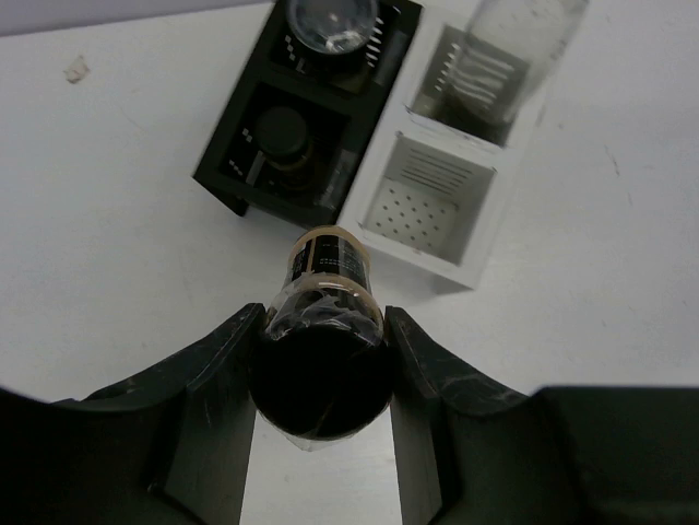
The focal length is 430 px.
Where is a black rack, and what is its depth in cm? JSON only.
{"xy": [224, 181], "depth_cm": 31.1}
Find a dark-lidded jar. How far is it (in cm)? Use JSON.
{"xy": [282, 131], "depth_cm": 31.2}
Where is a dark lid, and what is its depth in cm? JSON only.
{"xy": [322, 356], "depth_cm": 11.3}
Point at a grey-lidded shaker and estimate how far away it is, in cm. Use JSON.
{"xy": [328, 16], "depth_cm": 29.2}
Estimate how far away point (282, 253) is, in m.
0.434
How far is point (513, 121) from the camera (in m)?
0.309
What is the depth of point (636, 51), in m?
0.445
